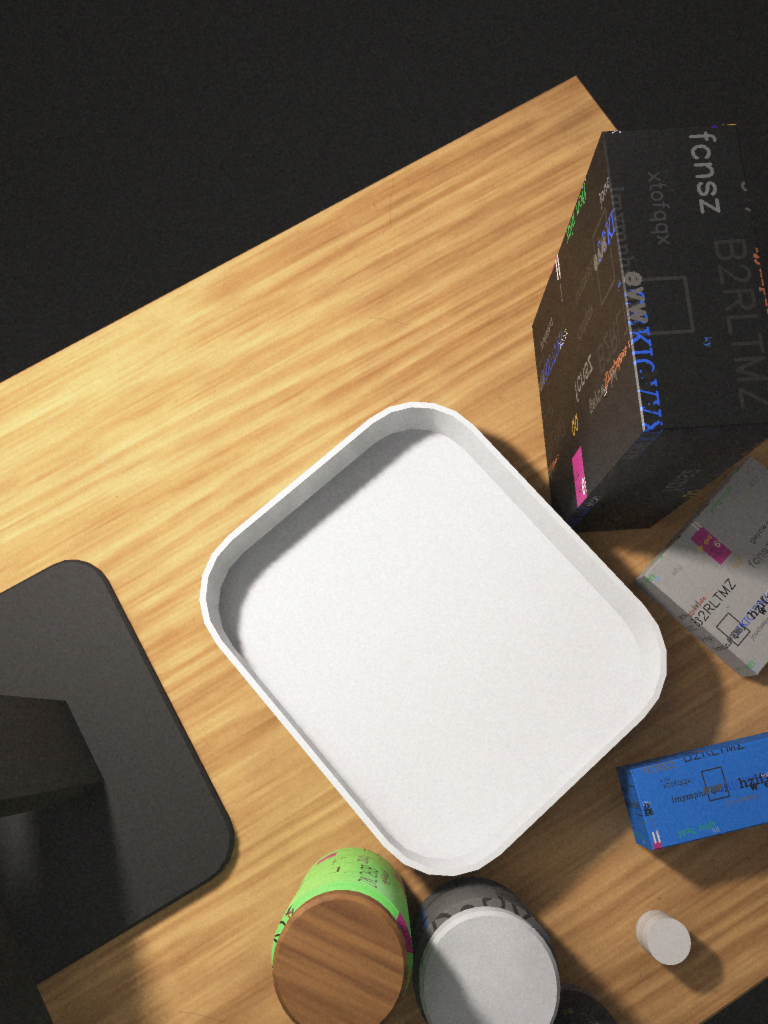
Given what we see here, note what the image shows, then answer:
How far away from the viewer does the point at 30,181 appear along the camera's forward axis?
1.700 meters

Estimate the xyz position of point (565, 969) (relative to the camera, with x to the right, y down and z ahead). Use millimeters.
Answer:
(107, 269, 533)

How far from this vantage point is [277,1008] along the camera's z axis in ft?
1.736

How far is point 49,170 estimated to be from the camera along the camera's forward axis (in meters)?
1.706

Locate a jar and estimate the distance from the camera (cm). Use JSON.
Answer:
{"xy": [482, 957], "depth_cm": 44.7}

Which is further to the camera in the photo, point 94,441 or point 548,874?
point 94,441

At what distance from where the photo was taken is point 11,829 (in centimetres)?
54.3

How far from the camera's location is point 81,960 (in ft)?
1.756

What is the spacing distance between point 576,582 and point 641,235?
24.4 centimetres

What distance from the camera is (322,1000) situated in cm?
39.3

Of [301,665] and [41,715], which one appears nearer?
[41,715]

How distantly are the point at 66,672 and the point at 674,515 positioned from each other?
40.3cm

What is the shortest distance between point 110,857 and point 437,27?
171.5 centimetres

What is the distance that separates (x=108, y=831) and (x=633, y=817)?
0.314 meters

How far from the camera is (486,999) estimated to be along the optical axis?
0.443 metres

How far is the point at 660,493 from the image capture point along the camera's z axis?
19.74 inches

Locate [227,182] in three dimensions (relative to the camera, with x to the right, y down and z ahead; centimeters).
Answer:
(-29.3, -61.8, 169.9)
